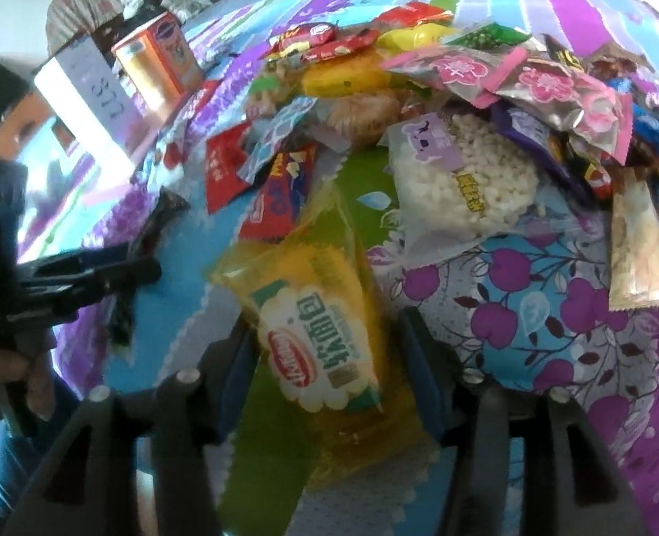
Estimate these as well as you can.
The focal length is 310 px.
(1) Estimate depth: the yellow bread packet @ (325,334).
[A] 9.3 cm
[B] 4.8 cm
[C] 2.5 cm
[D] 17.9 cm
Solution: A
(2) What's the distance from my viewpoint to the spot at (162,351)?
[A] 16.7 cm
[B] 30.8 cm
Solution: A
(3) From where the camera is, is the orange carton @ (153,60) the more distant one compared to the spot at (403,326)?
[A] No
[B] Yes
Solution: B
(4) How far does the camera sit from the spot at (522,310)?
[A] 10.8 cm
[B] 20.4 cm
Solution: A
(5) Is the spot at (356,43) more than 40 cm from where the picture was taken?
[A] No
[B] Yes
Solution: A
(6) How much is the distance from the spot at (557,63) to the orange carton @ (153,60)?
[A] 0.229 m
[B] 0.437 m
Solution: B
